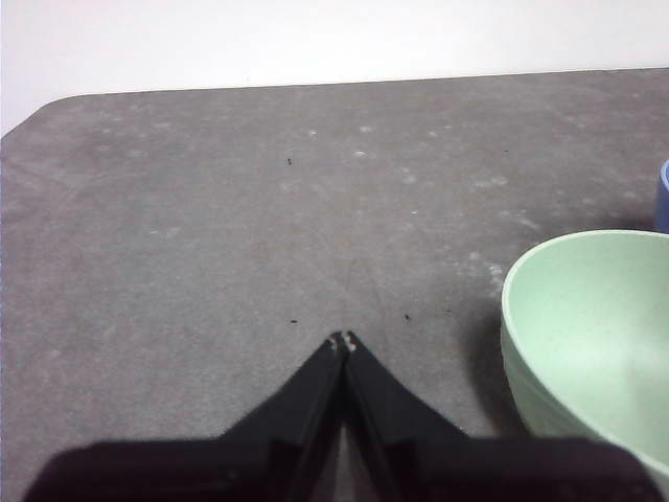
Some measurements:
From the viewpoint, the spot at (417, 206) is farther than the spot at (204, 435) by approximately 7.4 inches.
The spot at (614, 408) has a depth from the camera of 9.4 inches.
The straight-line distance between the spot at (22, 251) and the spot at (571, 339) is 16.0 inches.
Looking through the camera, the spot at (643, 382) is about 9.7 inches away.
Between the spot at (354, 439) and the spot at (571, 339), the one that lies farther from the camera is the spot at (571, 339).
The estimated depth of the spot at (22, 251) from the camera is 15.2 inches.
